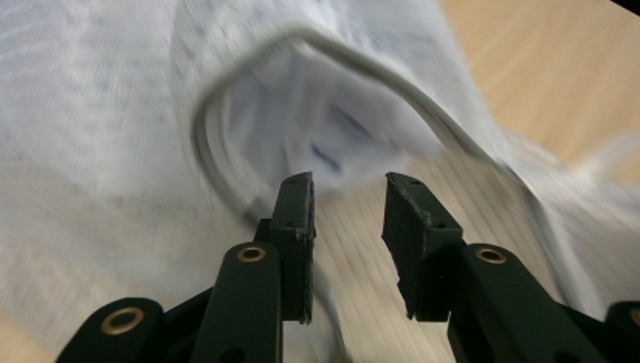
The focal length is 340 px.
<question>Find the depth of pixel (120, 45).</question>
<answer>0.200 meters</answer>
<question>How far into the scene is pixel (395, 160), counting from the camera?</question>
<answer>0.188 meters</answer>
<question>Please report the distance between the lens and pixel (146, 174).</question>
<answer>0.164 meters</answer>
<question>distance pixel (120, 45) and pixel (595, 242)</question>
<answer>0.291 meters</answer>
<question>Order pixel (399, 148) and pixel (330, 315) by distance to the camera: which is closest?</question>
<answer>pixel (330, 315)</answer>
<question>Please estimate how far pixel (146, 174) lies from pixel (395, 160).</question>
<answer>0.130 meters</answer>
